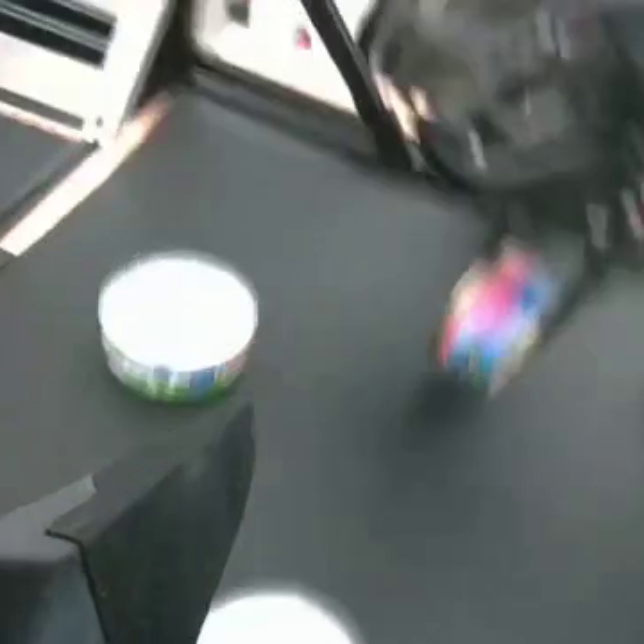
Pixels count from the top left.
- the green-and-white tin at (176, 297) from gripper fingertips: 27 cm
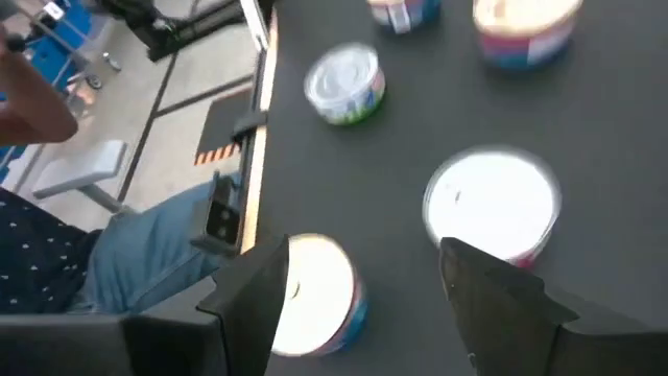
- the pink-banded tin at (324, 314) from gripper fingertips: 14 cm
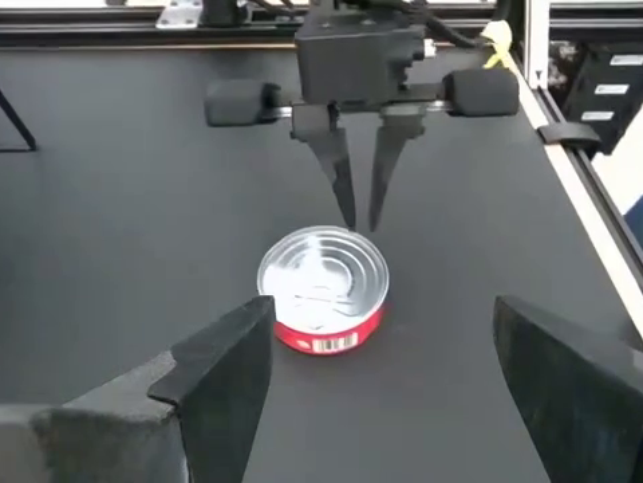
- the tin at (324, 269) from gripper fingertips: 19 cm
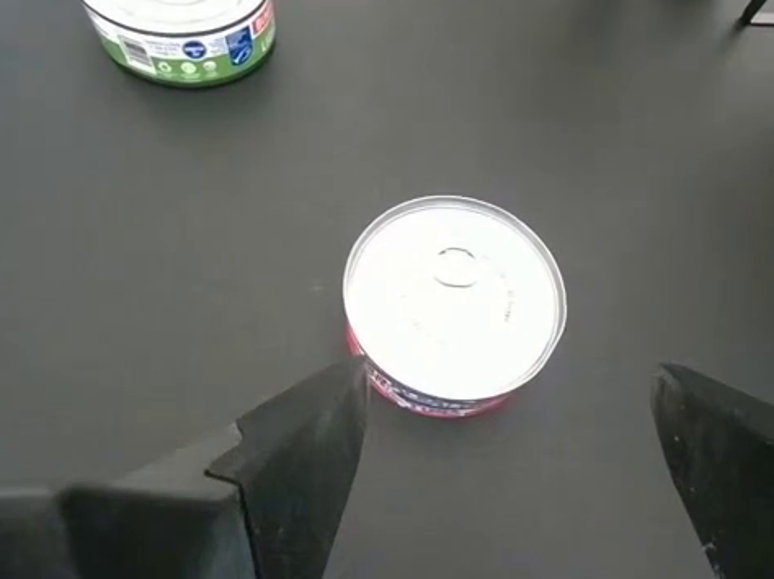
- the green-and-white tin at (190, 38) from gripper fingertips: 23 cm
